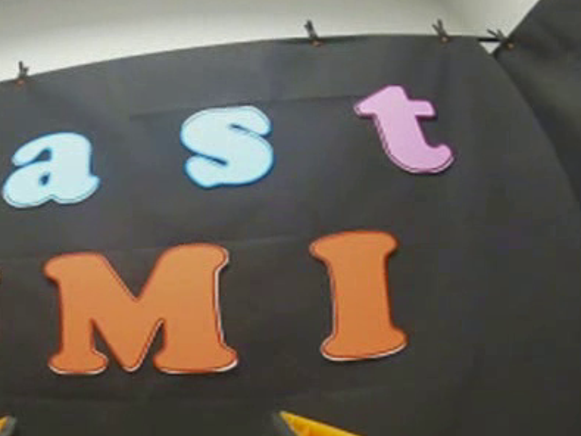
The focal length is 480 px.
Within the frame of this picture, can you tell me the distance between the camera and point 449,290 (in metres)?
0.910

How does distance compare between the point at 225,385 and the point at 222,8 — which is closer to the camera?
the point at 225,385

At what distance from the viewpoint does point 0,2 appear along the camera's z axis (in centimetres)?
193.1

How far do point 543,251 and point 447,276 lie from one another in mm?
257

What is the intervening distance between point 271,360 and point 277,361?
0.037ft

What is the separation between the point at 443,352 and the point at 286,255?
0.377 metres

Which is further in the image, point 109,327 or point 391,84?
point 391,84

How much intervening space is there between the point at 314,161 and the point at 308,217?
0.137 m

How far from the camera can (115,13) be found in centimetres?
200.7

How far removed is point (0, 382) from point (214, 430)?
439 millimetres

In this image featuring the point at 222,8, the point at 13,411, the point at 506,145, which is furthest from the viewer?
the point at 222,8

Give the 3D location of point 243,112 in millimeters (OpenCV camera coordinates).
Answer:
(-91, -257, 1004)

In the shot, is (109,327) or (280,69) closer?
(109,327)

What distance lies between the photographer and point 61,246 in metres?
0.870

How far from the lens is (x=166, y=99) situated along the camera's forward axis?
1.009 meters

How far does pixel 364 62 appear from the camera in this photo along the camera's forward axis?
1095 mm

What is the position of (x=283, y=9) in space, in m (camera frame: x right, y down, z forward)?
(0.034, -1.190, 2.224)

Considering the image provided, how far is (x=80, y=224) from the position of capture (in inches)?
35.02

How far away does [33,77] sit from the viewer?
1017 millimetres

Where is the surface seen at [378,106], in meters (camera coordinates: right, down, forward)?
(0.208, -0.281, 1.047)

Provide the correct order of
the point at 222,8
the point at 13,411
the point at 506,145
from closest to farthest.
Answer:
the point at 13,411 → the point at 506,145 → the point at 222,8

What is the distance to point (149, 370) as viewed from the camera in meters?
0.807

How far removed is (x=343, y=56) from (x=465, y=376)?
0.833 m
